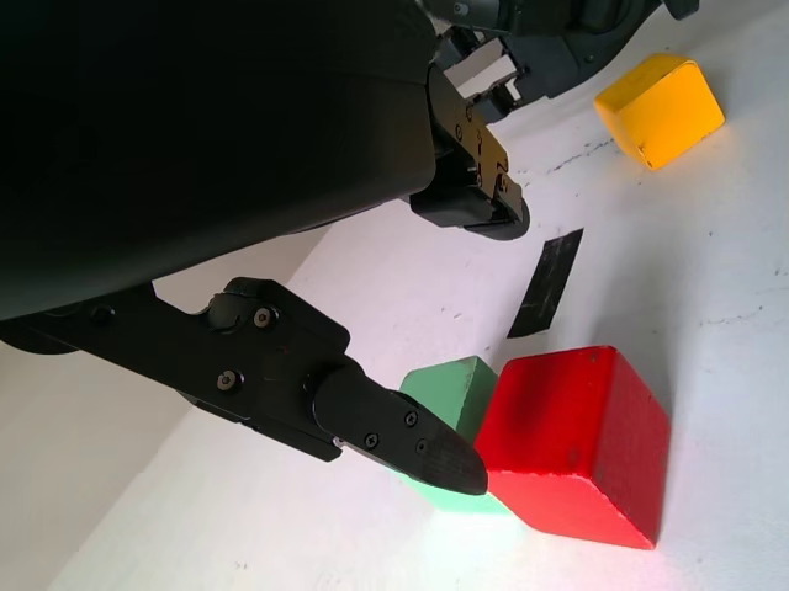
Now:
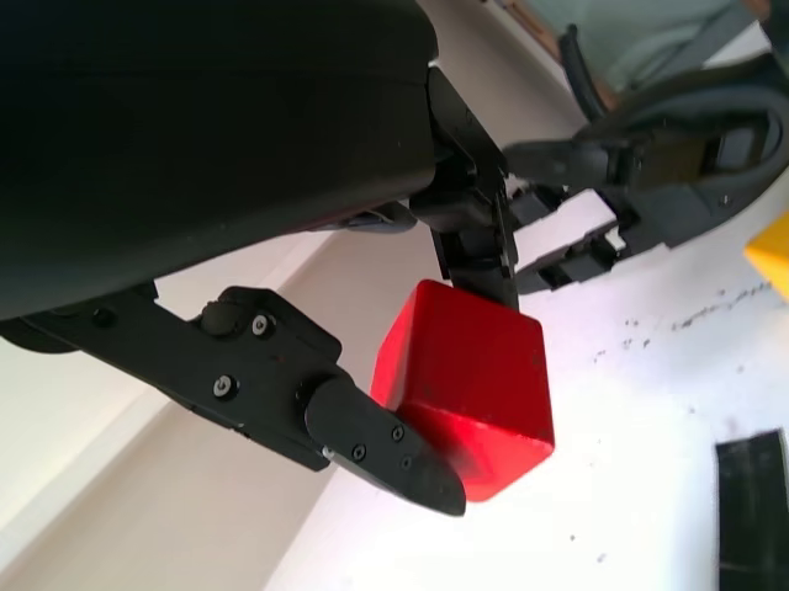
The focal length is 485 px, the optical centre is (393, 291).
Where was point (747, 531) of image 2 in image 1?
[542, 284]
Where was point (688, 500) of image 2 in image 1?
[517, 272]
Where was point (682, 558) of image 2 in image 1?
[501, 302]
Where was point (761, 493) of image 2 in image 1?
[557, 264]
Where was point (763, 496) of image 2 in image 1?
[558, 266]
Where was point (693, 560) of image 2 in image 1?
[507, 302]
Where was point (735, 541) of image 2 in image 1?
[533, 290]
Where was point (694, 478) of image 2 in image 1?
[525, 260]
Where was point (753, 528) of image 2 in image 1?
[545, 282]
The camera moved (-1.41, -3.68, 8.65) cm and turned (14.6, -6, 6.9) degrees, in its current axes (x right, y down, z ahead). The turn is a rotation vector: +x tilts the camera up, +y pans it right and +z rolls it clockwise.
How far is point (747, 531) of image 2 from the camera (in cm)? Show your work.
Match in image 1: (542, 284)
Lens distortion: small
With the camera's turn undone = (542, 284) rotated by (-14.6, 6, -6.9) degrees = (610, 389)
Disparity in y = 389 - 531 = -142 px
Pixels from centre = 389 - 291 = 98 px
Depth = (focal length × move down - pixels from centre × move ahead) / disparity = (485 × (-3.68) - 98 × 8.65) / (-142) = (-1784.8 - 847.7) / (-142) = -2632.5 / (-142) = 18.5 cm
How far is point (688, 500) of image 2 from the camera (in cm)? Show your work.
Match in image 1: (517, 272)
Lens distortion: small
With the camera's turn undone = (517, 272) rotated by (-14.6, 6, -6.9) degrees = (580, 380)
Disparity in y = 380 - 500 = -120 px
Pixels from centre = 380 - 291 = 89 px
Depth = (focal length × move down - pixels from centre × move ahead) / disparity = (485 × (-3.68) - 89 × 8.65) / (-120) = (-1784.8 - 769.85) / (-120) = -2554.65 / (-120) = 21.3 cm
